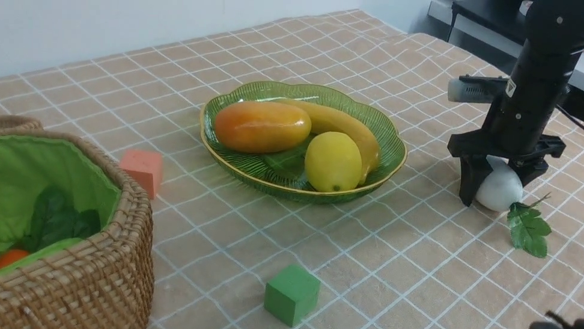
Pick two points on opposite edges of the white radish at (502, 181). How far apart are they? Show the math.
Physical size ≈ 5.3 cm
Opposite edges: (495, 210), (507, 165)
Apparent size = sqrt((507 - 495)^2 + (210 - 165)^2) = 47 px
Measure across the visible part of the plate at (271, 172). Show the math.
Physical size ≈ 23.7 cm
Opposite edges: (201, 133), (406, 152)
Apparent size = sqrt((406 - 201)^2 + (152 - 133)^2) = 206 px
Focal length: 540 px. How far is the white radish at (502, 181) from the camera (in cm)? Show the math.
Depth = focal length * physical size / apparent size = 540 * 5.3 / 47 = 60.9 cm
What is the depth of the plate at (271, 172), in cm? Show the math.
Depth = focal length * physical size / apparent size = 540 * 23.7 / 206 = 62.1 cm
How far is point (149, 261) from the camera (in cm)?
38.6
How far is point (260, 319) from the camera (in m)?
0.46
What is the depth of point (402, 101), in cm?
81.4
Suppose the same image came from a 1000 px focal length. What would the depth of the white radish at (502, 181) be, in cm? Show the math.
Depth = focal length * physical size / apparent size = 1000 * 5.3 / 47 = 112.8 cm
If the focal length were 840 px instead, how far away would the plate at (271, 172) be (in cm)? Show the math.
Depth = focal length * physical size / apparent size = 840 * 23.7 / 206 = 96.6 cm
